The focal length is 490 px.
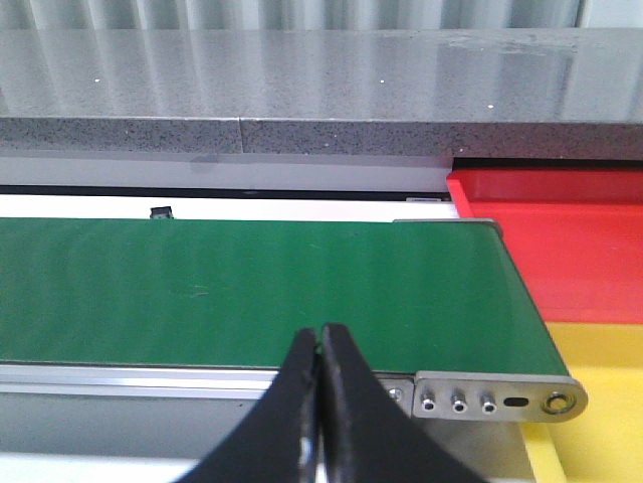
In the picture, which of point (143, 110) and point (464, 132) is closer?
point (464, 132)

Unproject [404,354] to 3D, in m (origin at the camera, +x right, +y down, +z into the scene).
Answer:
(0.044, 0.064, 0.254)

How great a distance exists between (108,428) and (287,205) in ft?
1.051

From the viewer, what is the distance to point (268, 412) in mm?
78

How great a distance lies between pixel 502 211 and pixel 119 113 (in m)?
0.421

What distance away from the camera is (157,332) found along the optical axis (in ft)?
0.896

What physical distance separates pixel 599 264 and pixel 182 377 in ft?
1.196

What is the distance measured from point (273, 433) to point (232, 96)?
1.823 feet

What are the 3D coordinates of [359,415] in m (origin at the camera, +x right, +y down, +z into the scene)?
(0.006, 0.029, 0.077)

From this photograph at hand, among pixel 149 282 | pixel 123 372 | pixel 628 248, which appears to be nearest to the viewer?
pixel 123 372

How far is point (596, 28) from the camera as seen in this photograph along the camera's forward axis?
921 millimetres

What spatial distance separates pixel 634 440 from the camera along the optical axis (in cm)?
28.2

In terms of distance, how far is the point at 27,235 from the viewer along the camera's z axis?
0.364 meters

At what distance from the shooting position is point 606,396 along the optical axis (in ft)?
1.014

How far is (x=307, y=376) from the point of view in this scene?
3.49 inches

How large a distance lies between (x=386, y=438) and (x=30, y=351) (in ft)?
0.830

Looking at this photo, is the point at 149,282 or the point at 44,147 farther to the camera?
the point at 44,147

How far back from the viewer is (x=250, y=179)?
0.568 m

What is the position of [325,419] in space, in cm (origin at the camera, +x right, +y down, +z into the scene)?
(0.1, 3.5, 9.3)

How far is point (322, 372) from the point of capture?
91mm

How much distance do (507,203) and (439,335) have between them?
0.313m

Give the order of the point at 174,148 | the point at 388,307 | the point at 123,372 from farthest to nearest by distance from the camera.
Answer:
the point at 174,148 > the point at 388,307 > the point at 123,372

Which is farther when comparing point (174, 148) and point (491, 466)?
point (174, 148)
